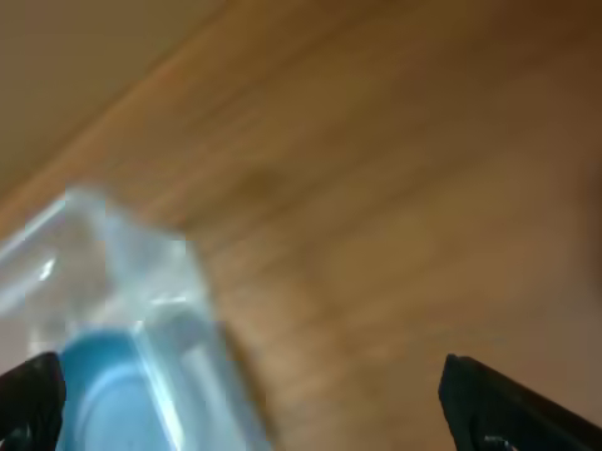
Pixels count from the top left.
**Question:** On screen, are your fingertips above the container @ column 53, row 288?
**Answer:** No.

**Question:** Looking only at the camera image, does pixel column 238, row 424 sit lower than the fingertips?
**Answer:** Yes.

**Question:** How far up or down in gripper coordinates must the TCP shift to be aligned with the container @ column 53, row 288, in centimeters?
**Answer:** Down by 14.6 centimeters.

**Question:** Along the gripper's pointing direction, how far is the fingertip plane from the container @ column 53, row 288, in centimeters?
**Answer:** Around 25.4 centimeters.

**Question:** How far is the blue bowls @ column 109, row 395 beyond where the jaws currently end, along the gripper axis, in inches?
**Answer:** Around 9.2 inches.

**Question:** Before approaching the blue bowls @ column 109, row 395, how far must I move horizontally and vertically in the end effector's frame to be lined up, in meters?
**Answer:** Left by 0.159 meters; down by 0.262 meters.

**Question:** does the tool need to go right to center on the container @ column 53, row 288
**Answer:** No.

